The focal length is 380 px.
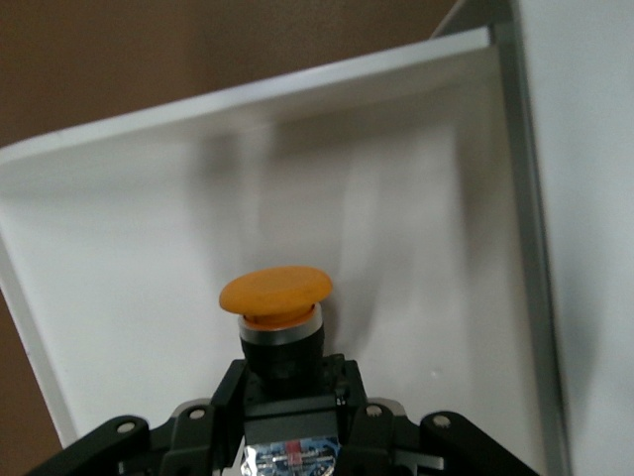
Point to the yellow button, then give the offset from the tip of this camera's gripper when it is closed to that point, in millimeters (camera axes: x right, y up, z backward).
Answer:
(275,295), offset (-3, 42, 41)

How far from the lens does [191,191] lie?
17.0 cm

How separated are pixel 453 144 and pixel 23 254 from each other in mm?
199

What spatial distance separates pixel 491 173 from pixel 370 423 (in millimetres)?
114

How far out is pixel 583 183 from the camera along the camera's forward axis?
9.3cm

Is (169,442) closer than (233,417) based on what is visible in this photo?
Yes

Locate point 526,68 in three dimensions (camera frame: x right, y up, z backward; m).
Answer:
(0.048, 0.040, -0.088)

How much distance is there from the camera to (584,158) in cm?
9.2

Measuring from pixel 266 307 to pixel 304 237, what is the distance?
0.058m

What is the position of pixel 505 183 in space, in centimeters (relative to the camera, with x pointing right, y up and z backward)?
(8.0, 2.4, -16.3)

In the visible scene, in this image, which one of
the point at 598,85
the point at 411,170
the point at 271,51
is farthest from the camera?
the point at 271,51

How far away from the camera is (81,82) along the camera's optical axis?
14.46 inches

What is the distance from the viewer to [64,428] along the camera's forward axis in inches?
7.57

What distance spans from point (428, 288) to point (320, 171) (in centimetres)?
7.2

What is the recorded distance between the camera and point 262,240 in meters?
0.174

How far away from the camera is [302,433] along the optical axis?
0.127 meters

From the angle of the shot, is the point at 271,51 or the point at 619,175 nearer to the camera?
the point at 619,175

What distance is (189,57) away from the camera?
0.359 metres
